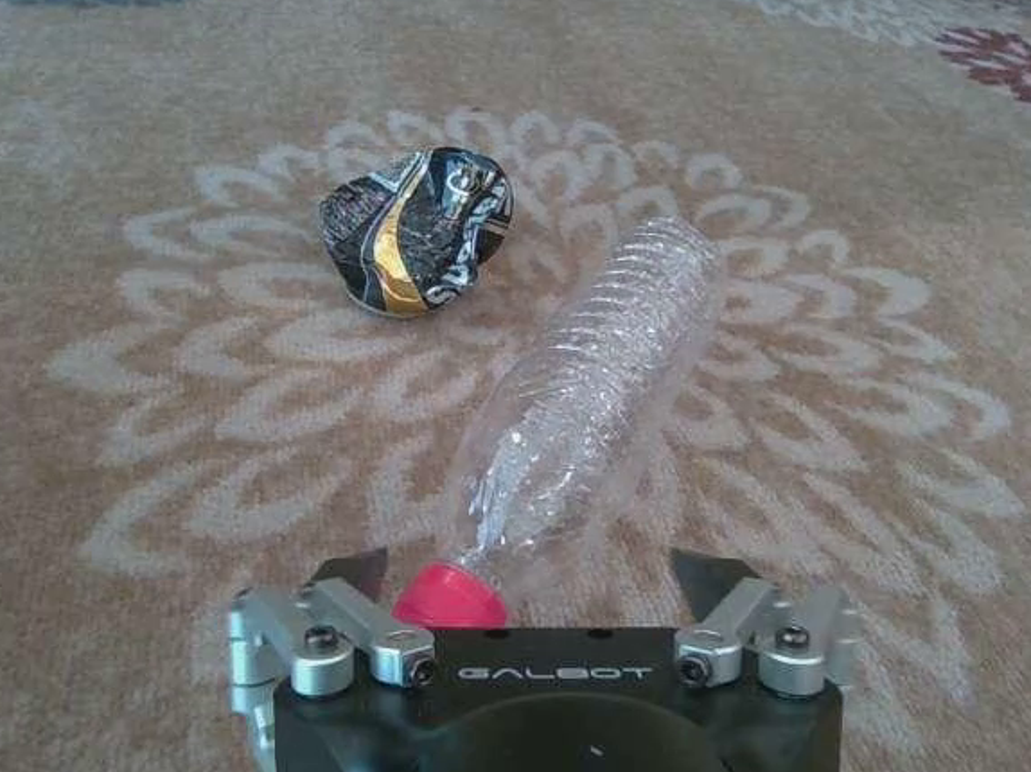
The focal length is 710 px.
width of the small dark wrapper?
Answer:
0.090 metres
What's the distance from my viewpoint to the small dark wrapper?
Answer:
0.334 metres
